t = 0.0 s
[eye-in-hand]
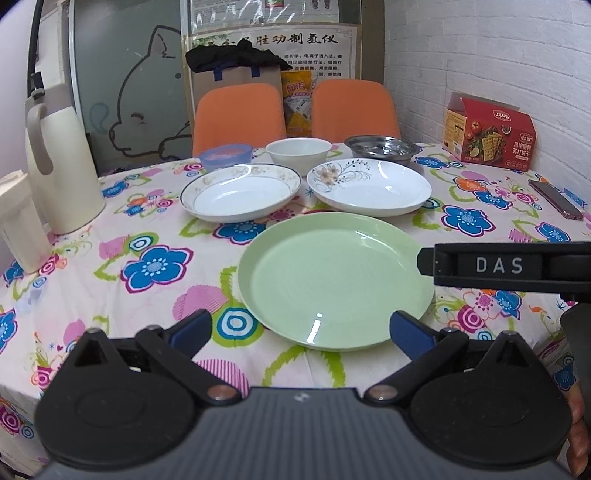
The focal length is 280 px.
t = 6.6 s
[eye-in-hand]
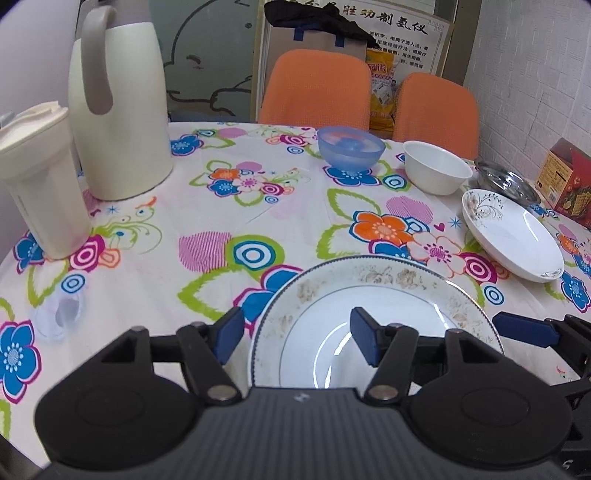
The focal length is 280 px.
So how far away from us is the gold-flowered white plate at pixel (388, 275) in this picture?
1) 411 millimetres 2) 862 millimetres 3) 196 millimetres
3
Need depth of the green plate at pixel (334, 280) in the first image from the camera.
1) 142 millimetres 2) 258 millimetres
2
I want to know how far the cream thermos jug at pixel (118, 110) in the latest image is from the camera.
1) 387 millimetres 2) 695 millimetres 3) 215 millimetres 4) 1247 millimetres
3
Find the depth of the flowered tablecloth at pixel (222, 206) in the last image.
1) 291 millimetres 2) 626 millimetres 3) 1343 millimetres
1
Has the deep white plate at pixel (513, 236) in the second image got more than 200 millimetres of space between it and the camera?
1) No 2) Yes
2
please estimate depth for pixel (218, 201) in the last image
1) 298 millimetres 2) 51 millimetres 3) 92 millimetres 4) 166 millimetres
1
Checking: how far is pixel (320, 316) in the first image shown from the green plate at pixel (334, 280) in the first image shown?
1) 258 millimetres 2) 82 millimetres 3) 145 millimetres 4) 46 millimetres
4
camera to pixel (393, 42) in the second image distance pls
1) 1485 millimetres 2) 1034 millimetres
2
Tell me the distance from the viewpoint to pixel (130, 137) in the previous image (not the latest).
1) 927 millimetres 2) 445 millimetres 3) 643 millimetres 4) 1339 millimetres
4
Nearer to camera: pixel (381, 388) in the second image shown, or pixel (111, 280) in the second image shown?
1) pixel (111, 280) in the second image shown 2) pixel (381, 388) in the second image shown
2
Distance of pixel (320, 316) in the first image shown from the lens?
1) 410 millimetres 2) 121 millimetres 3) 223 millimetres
3
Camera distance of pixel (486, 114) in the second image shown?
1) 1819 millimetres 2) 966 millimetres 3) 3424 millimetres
2
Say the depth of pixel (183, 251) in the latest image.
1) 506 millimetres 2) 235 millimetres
2
